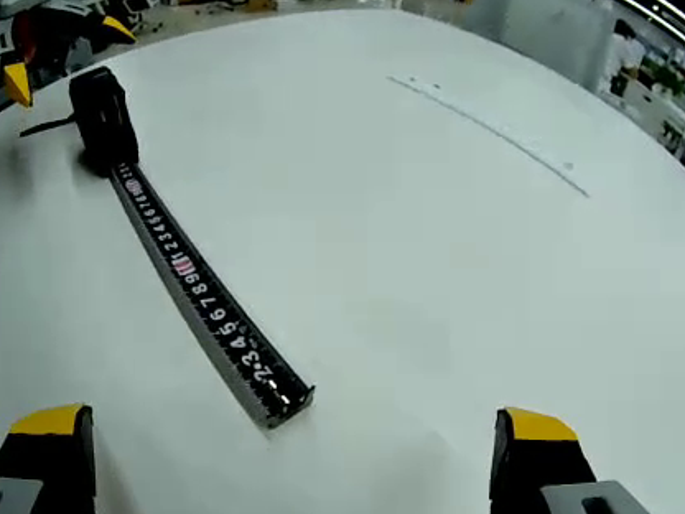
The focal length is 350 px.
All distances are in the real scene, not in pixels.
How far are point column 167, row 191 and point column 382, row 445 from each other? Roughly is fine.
22 centimeters.
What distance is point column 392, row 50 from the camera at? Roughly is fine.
51 centimeters.
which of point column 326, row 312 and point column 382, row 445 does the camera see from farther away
Point column 326, row 312.
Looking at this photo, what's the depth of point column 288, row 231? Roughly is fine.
22 centimeters.
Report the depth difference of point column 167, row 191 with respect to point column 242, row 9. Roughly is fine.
-300 centimeters.
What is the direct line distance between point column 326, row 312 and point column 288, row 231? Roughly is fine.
6 centimeters.
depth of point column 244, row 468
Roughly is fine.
13 centimeters.
